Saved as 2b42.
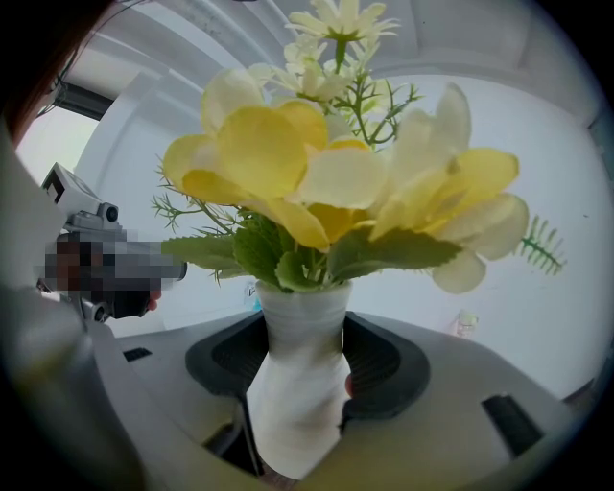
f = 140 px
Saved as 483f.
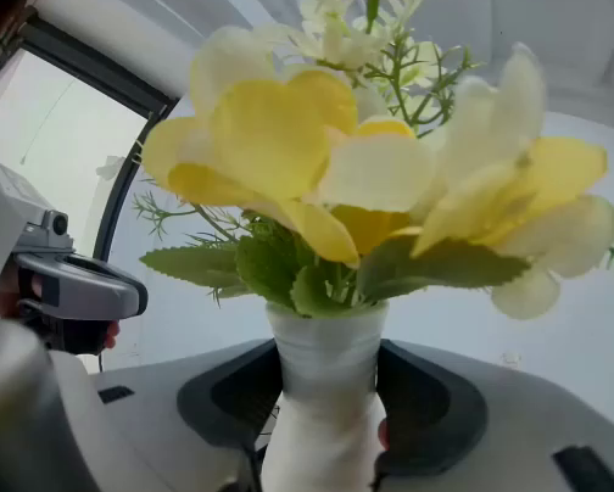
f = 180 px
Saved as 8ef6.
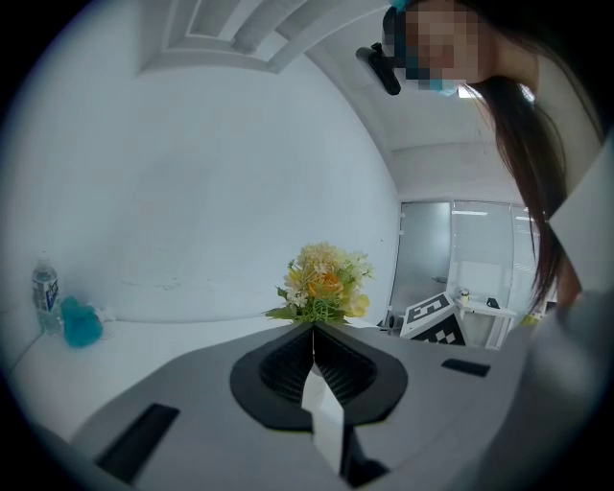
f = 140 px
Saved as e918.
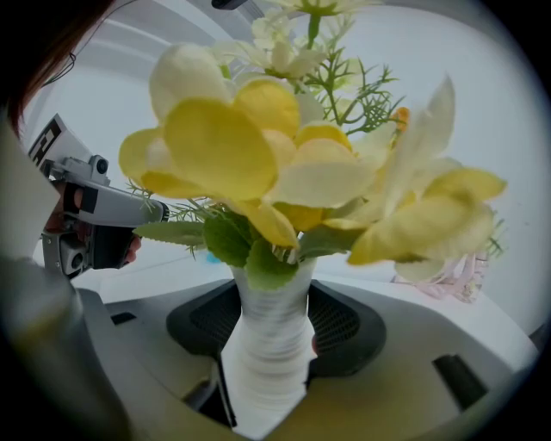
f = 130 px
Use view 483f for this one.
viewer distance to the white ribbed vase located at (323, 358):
0.068 metres
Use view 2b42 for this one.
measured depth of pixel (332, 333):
0.075 metres
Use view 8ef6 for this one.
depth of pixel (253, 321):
0.507 metres
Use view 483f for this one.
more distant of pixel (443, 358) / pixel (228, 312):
pixel (228, 312)
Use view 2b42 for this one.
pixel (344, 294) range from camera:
0.071 metres
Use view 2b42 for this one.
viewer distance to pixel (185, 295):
0.512 metres
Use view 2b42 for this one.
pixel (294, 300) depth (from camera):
0.067 metres
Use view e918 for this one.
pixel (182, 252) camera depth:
0.524 metres
